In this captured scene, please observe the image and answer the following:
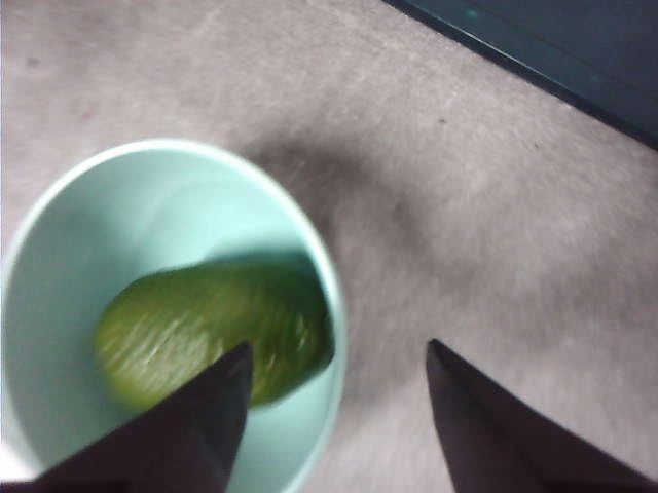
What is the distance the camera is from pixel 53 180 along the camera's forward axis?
0.712 feet

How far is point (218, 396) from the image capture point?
9.5 cm

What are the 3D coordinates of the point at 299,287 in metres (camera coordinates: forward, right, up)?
(0.152, -0.012, -0.014)

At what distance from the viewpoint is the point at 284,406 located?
0.542 ft

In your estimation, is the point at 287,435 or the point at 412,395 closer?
the point at 287,435

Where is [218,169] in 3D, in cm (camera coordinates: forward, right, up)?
(14.4, -3.7, 2.3)

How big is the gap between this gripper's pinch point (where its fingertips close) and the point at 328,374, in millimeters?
33

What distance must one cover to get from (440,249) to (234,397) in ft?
0.317

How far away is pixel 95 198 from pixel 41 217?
0.017 meters

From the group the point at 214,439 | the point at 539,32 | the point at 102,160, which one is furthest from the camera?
the point at 539,32

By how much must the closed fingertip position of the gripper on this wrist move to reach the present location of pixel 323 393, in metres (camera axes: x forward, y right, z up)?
(0.024, -0.005, -0.018)

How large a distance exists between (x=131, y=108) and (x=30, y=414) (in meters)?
0.130

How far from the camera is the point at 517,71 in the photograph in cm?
16.6

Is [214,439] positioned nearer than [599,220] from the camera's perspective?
Yes

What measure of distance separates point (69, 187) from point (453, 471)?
5.42 inches

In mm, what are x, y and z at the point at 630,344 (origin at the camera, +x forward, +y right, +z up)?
(155, 98, -33)

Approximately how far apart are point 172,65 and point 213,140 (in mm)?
40

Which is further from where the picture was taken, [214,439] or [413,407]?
[413,407]

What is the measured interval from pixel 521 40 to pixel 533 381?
0.120 metres

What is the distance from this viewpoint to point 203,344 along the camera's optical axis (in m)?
0.138

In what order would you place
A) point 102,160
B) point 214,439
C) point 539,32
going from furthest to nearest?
point 539,32 → point 102,160 → point 214,439

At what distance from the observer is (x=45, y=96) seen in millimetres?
220

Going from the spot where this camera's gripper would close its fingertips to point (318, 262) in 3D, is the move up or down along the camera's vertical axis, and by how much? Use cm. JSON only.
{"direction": "up", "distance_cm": 2.5}

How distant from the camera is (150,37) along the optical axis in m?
0.207

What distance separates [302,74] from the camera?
0.618ft

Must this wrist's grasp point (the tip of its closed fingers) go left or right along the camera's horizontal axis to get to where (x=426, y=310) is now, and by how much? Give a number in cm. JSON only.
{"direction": "right", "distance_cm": 3.2}

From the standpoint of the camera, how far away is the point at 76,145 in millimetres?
215
